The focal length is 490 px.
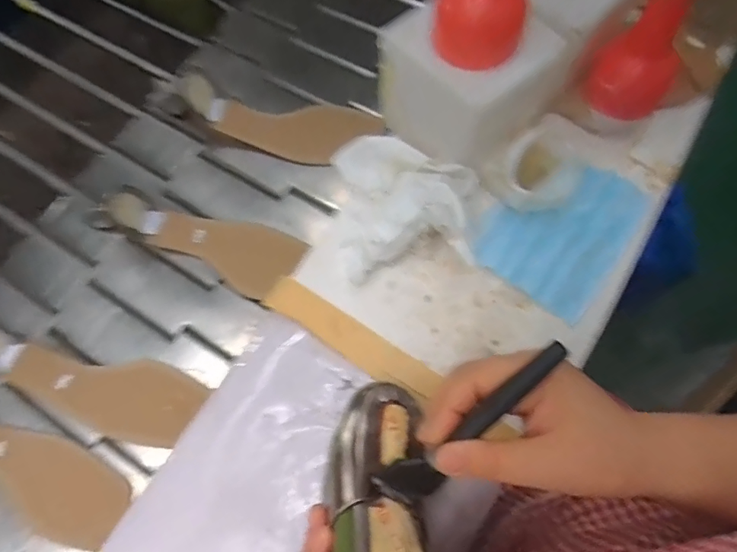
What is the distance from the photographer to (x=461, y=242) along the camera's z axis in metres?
0.432

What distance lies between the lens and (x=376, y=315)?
44.1cm

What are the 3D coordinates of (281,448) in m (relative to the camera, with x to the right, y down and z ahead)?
(-0.073, 0.145, 0.405)

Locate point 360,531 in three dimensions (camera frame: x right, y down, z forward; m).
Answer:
(-0.005, 0.143, 0.272)

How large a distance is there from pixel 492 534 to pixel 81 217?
531 mm

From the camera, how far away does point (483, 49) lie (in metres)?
0.387

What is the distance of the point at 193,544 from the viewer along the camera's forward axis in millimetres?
377

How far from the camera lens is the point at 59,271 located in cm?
52.2

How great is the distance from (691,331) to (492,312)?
2.654 ft

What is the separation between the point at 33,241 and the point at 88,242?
6.0cm

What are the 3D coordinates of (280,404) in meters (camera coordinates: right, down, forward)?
(-0.077, 0.112, 0.422)

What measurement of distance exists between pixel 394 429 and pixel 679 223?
34.16 inches

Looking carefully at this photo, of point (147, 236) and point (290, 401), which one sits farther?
point (147, 236)

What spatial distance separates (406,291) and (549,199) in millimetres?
153

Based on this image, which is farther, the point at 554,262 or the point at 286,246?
the point at 286,246

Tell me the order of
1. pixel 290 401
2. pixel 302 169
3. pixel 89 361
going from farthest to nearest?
pixel 302 169 > pixel 89 361 > pixel 290 401

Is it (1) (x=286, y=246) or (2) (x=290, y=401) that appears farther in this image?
(1) (x=286, y=246)

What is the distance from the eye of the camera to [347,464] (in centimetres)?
31.6

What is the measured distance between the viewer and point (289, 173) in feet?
1.828

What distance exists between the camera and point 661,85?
449 millimetres

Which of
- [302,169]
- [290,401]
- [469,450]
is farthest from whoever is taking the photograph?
[302,169]

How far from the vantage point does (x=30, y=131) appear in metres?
0.804

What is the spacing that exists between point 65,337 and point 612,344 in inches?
42.45
